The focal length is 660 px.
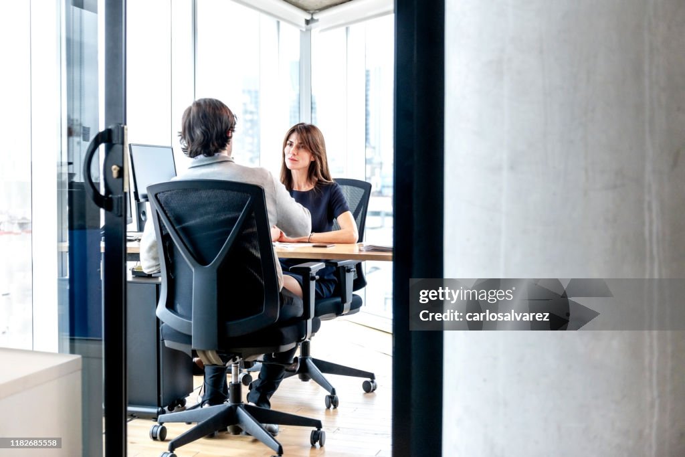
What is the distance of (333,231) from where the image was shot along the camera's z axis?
3.35 m

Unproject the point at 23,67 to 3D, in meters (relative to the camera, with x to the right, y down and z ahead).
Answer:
(-0.91, -0.46, 1.88)

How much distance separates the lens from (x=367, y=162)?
5691 mm

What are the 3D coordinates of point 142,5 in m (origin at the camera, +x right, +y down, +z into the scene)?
(-1.37, -1.54, 4.51)

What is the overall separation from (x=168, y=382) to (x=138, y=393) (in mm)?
152

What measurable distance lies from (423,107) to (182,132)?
4.57 ft

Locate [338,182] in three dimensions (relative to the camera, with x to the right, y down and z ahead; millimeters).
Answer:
(-27, -284, 4039)

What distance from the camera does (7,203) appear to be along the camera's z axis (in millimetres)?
1909

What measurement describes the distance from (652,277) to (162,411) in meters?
2.34

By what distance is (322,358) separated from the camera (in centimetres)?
434

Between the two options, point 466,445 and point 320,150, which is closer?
point 466,445

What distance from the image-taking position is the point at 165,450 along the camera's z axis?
275 cm

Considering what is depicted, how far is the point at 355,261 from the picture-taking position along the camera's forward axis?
3074 mm

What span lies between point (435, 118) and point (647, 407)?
2.92 ft

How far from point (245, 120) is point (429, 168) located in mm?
4252

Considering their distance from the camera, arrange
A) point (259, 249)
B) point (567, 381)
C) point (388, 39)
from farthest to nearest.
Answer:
1. point (388, 39)
2. point (259, 249)
3. point (567, 381)

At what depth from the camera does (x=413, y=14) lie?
162 centimetres

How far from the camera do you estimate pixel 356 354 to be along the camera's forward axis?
448 cm

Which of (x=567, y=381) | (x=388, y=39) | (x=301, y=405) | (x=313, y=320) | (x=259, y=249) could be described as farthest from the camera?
(x=388, y=39)

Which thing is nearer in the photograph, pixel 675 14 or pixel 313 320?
pixel 675 14

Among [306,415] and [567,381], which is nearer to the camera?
[567,381]

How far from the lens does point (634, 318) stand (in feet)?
5.33

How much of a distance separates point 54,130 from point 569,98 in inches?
55.3
